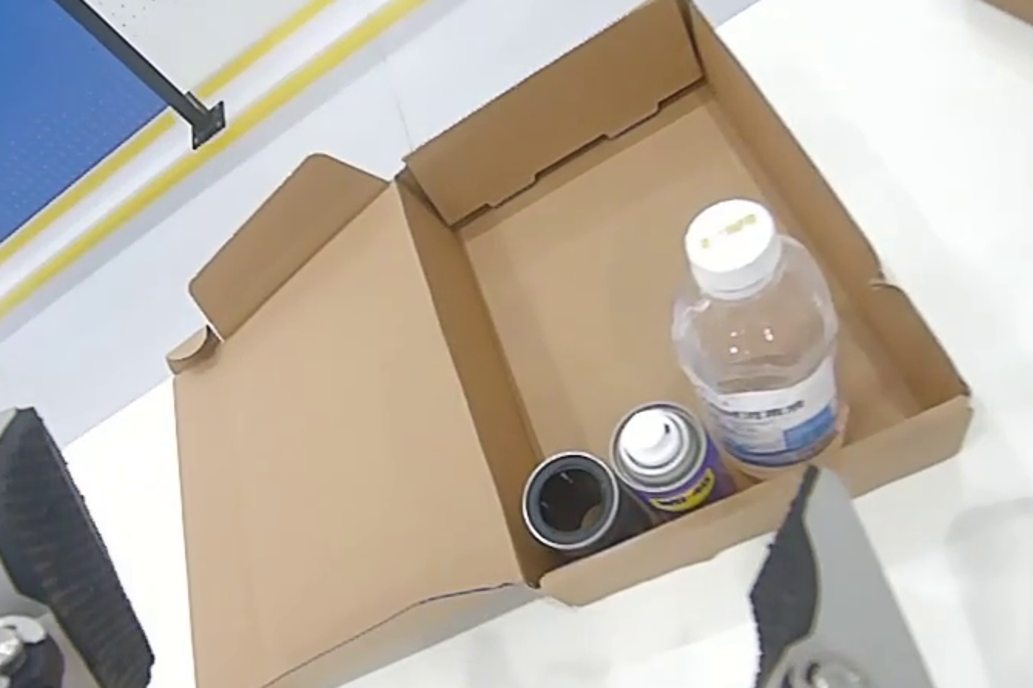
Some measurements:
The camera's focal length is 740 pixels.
**Question:** Compute the norm of the vector from the spray can at (663, 454) to the box at (450, 324). In inches, please.
**Answer:** about 7.4 inches

**Question:** Planning a pinch grasp: is the spray can at (663, 454) narrower than the 3.1 inches finger gap? Reply YES or NO.
**Answer:** YES

